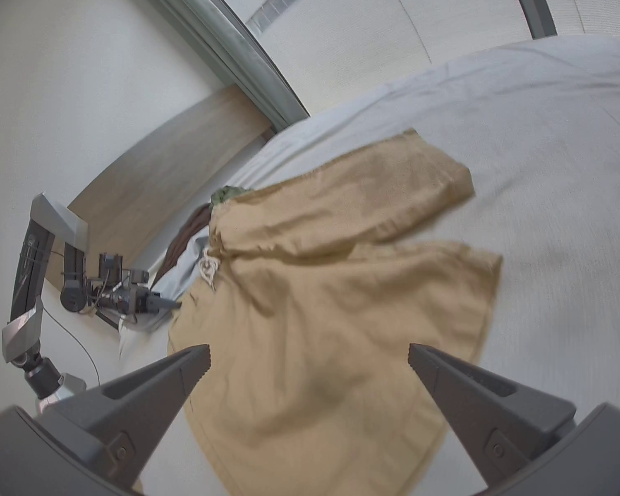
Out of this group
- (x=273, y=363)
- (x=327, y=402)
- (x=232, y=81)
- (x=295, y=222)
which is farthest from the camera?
(x=232, y=81)

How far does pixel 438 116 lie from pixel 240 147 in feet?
3.763

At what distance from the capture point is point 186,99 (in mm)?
998

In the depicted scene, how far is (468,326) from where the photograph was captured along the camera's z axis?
0.115m

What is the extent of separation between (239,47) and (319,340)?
1.482 metres

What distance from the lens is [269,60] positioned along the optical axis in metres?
1.051

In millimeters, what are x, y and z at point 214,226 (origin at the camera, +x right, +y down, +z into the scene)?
(-209, -47, 445)

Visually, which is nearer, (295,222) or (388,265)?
(388,265)

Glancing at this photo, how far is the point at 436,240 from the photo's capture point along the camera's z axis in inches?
6.72

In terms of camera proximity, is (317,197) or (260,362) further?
(317,197)

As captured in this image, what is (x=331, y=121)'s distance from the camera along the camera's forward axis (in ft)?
2.506

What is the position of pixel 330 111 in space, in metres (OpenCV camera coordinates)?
(0.105, -0.681, 0.951)

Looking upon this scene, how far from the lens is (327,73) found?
3.346 feet

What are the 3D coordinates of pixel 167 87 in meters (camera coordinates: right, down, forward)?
(-0.829, -0.920, 0.905)

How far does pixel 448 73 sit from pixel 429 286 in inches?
28.42

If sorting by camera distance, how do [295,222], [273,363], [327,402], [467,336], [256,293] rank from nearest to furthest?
[467,336], [327,402], [273,363], [256,293], [295,222]

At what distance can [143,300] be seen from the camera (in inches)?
14.84

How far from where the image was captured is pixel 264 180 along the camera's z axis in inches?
25.89

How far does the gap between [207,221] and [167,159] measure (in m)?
0.686

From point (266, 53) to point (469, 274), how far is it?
1602mm

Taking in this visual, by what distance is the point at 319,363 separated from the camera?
0.496 feet

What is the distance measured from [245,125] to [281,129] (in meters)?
0.252
